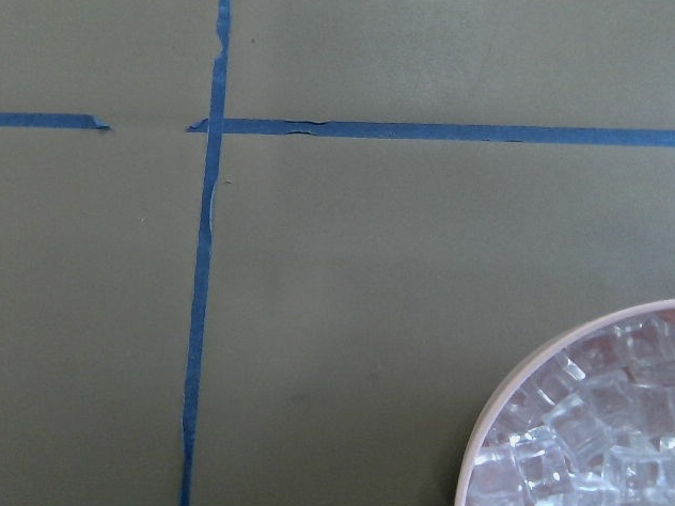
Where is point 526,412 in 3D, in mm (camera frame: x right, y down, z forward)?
(91, 78, 240)

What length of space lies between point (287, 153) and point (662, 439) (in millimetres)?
260

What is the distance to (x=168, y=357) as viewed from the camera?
323 millimetres

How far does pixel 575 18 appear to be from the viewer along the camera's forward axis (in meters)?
0.308

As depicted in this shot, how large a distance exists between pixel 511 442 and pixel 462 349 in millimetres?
74

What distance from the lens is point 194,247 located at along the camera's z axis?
32.5 cm

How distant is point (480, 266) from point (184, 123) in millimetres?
215

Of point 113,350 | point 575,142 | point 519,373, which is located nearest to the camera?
point 519,373

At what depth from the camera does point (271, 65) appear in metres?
0.327

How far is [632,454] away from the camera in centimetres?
23.6

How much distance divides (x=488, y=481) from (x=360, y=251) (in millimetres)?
148

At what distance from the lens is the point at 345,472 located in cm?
30.7

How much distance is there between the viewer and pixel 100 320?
1.082 ft

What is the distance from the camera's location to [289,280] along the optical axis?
31.8 centimetres

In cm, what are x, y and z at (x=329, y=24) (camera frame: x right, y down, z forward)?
(-0.5, -15.1, 32.4)

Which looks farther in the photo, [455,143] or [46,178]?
[46,178]

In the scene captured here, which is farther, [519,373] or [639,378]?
[639,378]

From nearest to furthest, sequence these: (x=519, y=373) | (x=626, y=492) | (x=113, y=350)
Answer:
(x=519, y=373), (x=626, y=492), (x=113, y=350)

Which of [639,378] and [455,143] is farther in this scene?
[455,143]

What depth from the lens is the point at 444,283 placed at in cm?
30.7

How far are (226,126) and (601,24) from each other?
24.6cm

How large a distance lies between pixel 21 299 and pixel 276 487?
213mm

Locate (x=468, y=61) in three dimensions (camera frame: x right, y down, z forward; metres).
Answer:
(0.083, -0.122, 0.313)
